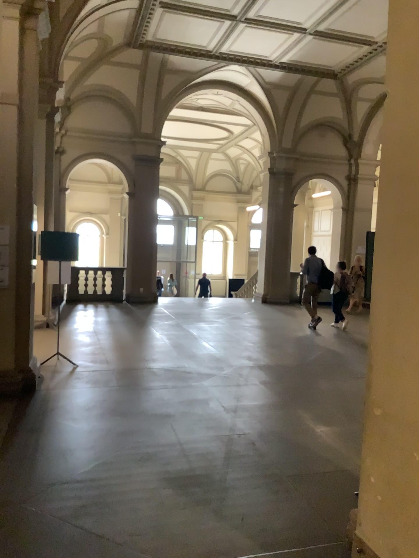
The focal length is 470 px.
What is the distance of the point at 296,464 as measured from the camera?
3633mm

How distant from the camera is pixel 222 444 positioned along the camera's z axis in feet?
12.9

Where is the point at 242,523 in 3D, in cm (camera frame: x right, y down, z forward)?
(20, 152, 284)

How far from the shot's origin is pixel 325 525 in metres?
2.84

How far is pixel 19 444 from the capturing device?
147 inches

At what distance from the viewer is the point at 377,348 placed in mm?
2314

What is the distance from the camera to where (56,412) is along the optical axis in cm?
448

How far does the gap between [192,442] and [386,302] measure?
92.4 inches

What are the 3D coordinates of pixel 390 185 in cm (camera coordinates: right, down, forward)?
(88, -43, 227)

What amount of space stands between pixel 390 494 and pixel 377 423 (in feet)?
1.04

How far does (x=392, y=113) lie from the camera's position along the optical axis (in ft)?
7.27

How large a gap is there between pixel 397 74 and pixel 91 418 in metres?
3.74

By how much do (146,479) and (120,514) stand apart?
45cm

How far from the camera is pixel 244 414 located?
465 cm

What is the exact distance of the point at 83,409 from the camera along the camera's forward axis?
459 cm

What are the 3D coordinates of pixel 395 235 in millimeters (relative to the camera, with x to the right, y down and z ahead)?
(883, -178, 2213)
